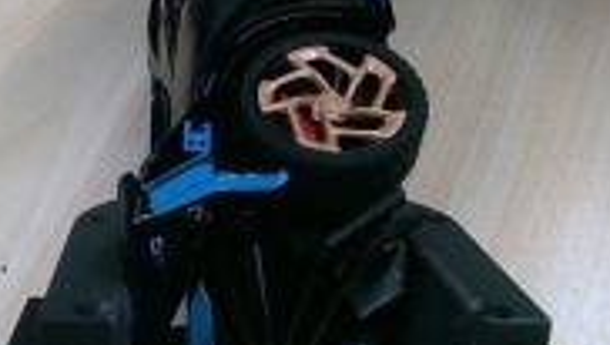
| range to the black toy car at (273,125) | 6.9 cm. |
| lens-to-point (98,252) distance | 8.0 cm. |
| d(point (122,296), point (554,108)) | 13.1 cm. |
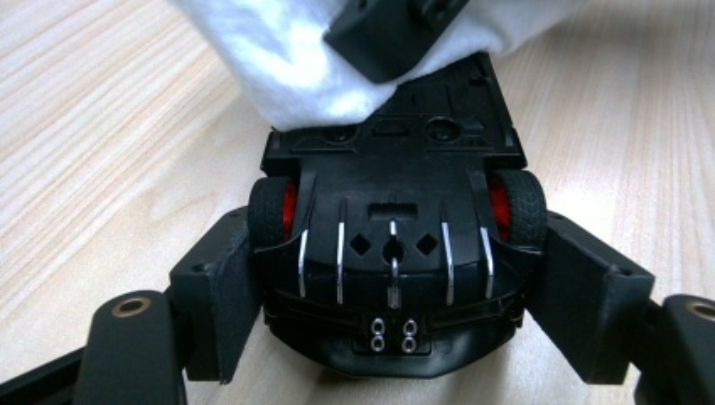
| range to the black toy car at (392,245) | 7.0 cm. |
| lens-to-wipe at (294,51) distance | 8.4 cm. |
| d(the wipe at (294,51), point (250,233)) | 4.3 cm. |
